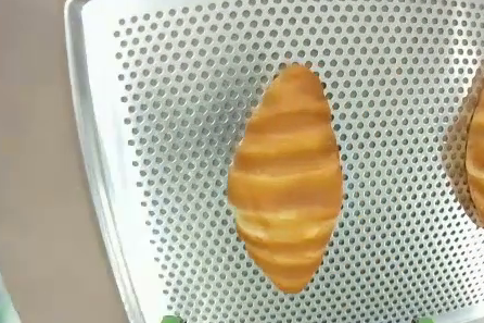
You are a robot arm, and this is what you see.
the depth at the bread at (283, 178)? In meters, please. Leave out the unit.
0.216
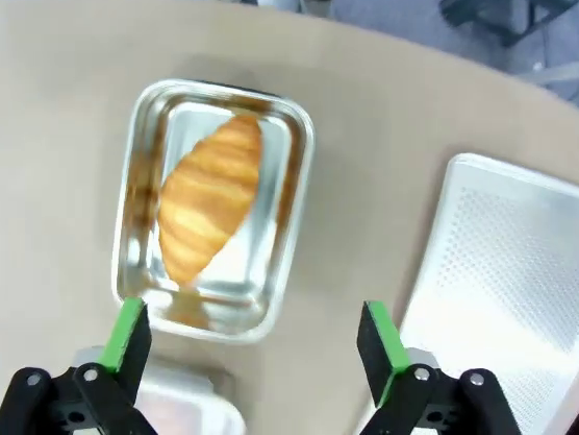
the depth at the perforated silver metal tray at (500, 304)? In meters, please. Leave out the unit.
0.323
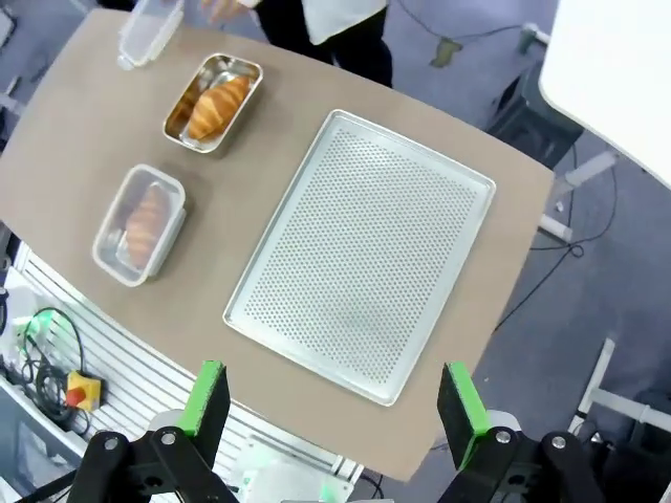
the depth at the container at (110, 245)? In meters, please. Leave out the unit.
0.602
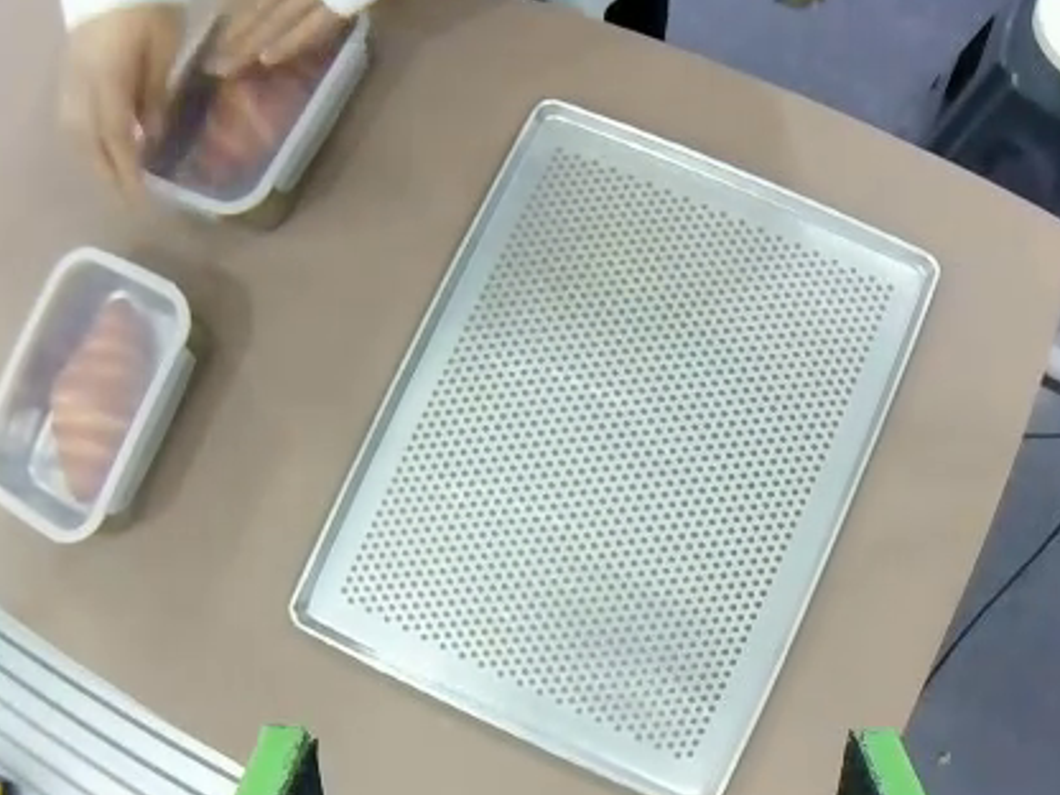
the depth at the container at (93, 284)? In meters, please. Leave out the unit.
0.602
